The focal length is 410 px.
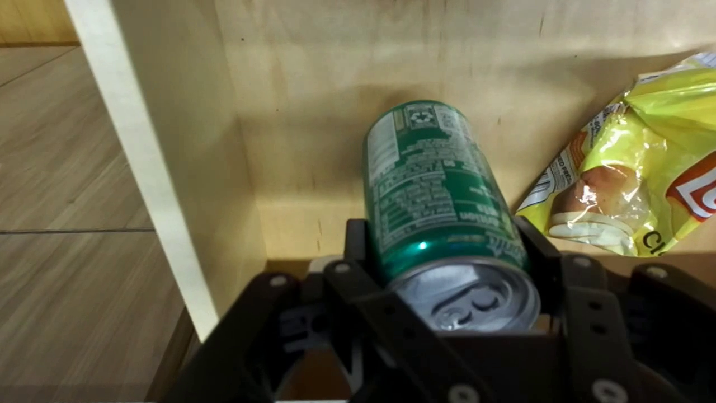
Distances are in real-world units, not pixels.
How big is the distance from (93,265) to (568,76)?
330 millimetres

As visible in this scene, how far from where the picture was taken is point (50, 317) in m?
0.261

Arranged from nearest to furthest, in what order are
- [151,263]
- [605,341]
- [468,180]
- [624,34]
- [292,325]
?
[605,341] < [292,325] < [468,180] < [624,34] < [151,263]

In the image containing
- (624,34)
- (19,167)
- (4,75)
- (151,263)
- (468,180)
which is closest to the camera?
(468,180)

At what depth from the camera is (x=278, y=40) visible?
0.202m

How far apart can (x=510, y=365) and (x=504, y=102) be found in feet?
0.526

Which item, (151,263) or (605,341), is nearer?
(605,341)

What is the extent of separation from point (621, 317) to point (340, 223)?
187 millimetres

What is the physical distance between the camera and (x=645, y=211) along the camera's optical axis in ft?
0.654

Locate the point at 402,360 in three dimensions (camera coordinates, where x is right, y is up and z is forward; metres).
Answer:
(0.008, -0.031, 0.080)

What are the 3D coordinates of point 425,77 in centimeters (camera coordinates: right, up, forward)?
(3.3, 6.3, 21.0)

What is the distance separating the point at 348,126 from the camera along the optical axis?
0.227 metres

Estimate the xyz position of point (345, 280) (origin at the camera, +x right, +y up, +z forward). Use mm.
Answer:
(-4, -23, 117)

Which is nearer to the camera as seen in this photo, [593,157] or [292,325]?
[292,325]

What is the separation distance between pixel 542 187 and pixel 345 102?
0.397ft

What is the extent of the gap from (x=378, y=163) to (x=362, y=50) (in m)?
0.072

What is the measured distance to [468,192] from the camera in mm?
138

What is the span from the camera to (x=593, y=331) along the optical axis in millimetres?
89

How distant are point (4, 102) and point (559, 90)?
68.4 cm

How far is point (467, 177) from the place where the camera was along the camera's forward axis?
0.473 feet

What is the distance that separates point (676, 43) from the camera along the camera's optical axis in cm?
19.7

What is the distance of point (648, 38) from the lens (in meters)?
0.197

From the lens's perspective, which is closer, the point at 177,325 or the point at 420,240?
the point at 420,240
